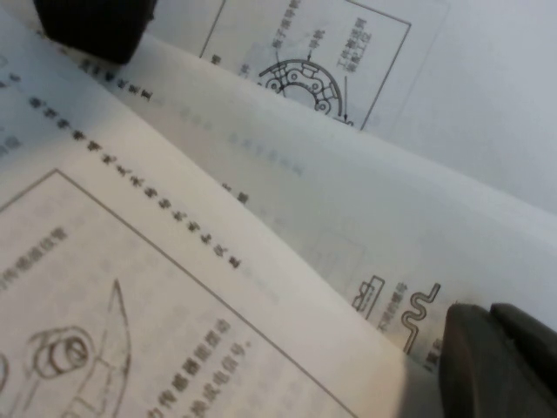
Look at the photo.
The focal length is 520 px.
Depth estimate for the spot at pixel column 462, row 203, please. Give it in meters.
0.129 m
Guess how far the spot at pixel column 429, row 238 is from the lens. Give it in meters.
0.128 m
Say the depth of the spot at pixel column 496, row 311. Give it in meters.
0.107 m
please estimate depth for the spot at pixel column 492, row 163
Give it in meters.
0.130 m
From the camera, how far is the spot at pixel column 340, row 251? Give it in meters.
0.128 m
